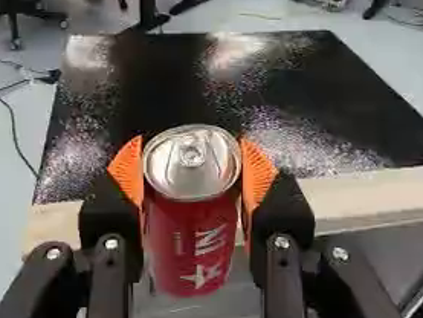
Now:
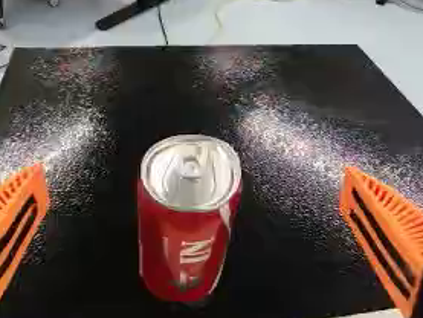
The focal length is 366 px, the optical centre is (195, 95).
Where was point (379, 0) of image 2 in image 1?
[366, 16]
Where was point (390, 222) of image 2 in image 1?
moved
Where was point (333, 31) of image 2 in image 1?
hidden
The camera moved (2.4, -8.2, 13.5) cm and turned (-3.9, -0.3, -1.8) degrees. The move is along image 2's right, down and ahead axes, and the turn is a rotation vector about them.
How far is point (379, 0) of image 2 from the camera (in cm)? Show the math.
In image 1: (366, 16)
Lens distortion: small
With the camera's turn undone = (366, 16) rotated by (3.9, 0.3, 1.8) degrees = (374, -5)
Shift in x = 374 − 379 = -5 px, too small to triangulate
Depth ≈ 275.0 cm
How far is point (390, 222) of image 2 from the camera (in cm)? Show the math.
In image 1: it moved, so can't triangulate
Depth ≈ 13.6 cm
